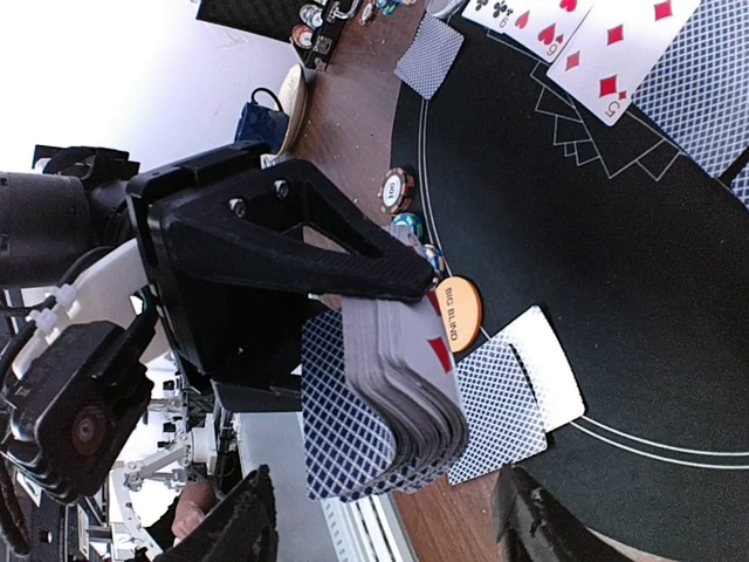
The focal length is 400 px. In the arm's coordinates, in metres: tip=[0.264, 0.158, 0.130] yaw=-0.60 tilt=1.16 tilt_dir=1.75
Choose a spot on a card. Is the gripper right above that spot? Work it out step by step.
Card: at (623, 38)
Going straight down, the gripper lands at: (400, 488)
Error right in the image ≈ 0.061 m
Error up in the image ≈ 0.184 m
Image right, in the arm's axes = (cos(yaw), sin(yaw)) = (cos(-0.60), sin(-0.60)) = (0.825, -0.565)
Image up, in the arm's axes = (-sin(yaw), cos(yaw)) = (0.565, 0.825)
Move = error right × image right + error up × image up = 0.061 × (0.825, -0.565) + 0.184 × (0.565, 0.825) = (0.154, 0.117) m
Target = tip + move = (0.264, 0.158) + (0.154, 0.117) = (0.418, 0.275) m
Length of the move = √(0.154² + 0.117²) = 0.193 m
Lined up (within 0.02 m)? 0.193 ≥ 0.02, so no
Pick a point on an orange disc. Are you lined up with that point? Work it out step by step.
Orange disc: at (461, 307)
Going straight down, the gripper lands at: (400, 488)
Error right in the image ≈ -0.092 m (as if seen from straight overhead; perspective puts the point's pixel right of the landing spot)
Error up in the image ≈ 0.079 m
Image right, in the arm's axes = (cos(yaw), sin(yaw)) = (cos(-0.60), sin(-0.60)) = (0.825, -0.565)
Image up, in the arm's axes = (-sin(yaw), cos(yaw)) = (0.565, 0.825)
Move = error right × image right + error up × image up = -0.092 × (0.825, -0.565) + 0.079 × (0.565, 0.825) = (-0.031, 0.117) m
Target = tip + move = (0.264, 0.158) + (-0.031, 0.117) = (0.233, 0.275) m
Length of the move = √((-0.031)² + 0.117²) = 0.121 m
Lined up (within 0.02 m)? 0.121 ≥ 0.02, so no
